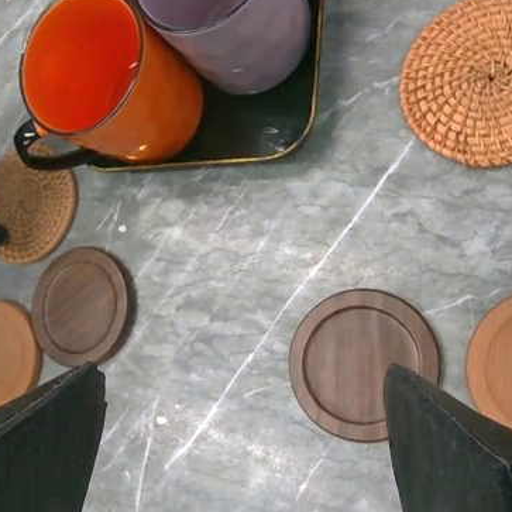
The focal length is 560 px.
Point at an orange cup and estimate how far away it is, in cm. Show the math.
Pixel: (106, 86)
Opposite edges: (20, 78), (198, 78)
Size in pixels = 198 - 20 = 178 px
Physical size ≈ 10.9 cm
Distance from the camera = focal length × physical size / size in pixels = 560 × 10.9 / 178 = 34.3 cm
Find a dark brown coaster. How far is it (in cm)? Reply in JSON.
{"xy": [81, 298], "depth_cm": 40.8}
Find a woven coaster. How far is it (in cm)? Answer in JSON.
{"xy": [501, 75], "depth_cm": 31.7}
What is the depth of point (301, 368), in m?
0.340
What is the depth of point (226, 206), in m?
0.378
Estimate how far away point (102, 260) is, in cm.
40.4
